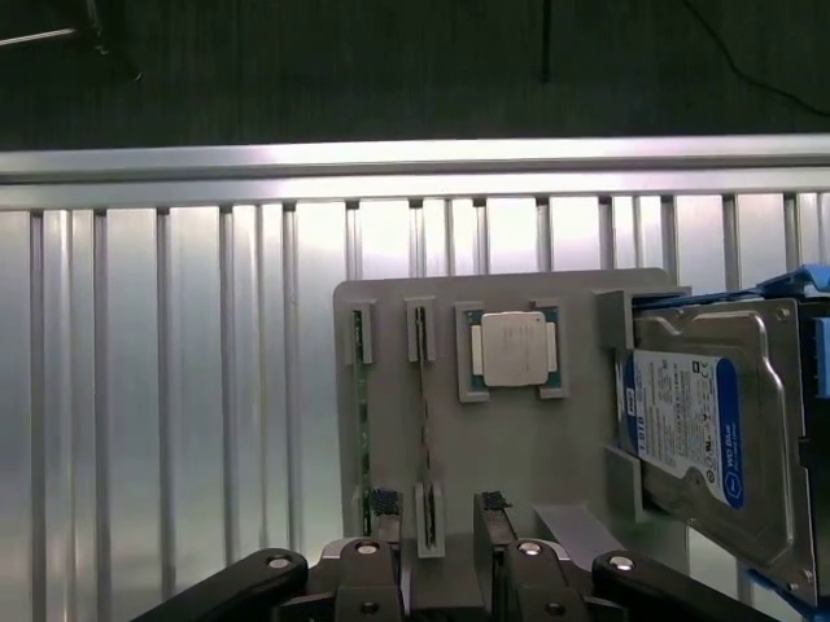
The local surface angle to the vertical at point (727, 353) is 2 degrees.
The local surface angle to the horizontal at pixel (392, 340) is 2 degrees.
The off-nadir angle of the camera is 3 degrees.
